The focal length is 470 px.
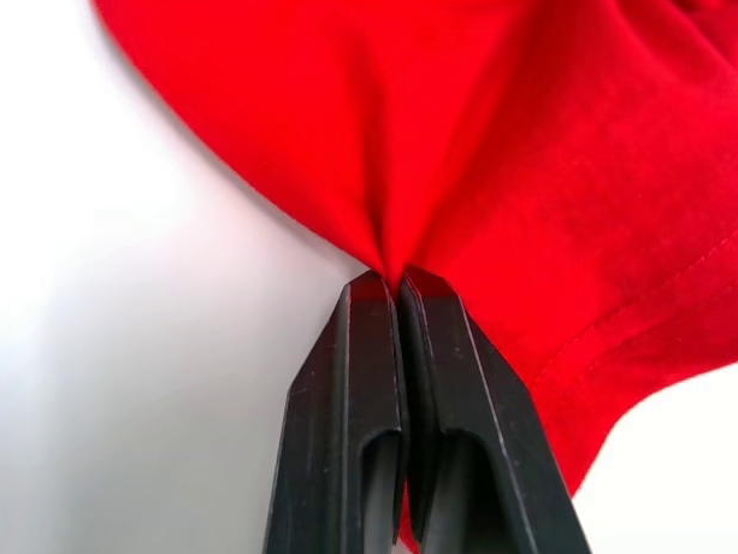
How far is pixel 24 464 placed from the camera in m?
0.08

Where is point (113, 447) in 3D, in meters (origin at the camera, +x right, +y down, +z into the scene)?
(-0.047, 0.031, 0.085)

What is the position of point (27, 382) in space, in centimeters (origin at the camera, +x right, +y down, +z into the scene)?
(-6.4, 2.0, 8.6)

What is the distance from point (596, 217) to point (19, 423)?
122 mm

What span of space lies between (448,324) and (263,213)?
5.0 centimetres

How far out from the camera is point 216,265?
0.317 feet

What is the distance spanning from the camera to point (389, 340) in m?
0.07

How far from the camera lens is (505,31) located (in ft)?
0.37

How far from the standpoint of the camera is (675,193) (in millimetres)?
105

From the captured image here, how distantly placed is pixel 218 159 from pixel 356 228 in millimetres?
35

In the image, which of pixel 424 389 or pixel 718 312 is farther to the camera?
pixel 718 312

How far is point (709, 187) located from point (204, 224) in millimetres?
111

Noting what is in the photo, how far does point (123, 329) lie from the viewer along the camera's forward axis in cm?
9.1

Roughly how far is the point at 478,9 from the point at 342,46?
0.04 metres

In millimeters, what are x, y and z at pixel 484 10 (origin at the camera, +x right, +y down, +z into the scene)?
(28, -65, 114)

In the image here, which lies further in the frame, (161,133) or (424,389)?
(161,133)

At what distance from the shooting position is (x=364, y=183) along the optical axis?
99 mm

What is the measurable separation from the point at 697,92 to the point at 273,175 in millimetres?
99

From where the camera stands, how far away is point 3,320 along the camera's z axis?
8.9 centimetres

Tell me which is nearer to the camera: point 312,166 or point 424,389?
point 424,389

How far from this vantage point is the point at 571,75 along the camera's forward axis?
0.11 meters
